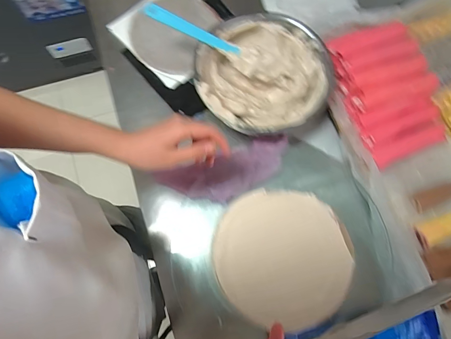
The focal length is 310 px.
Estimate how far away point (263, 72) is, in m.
0.521
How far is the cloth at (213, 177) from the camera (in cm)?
55.0
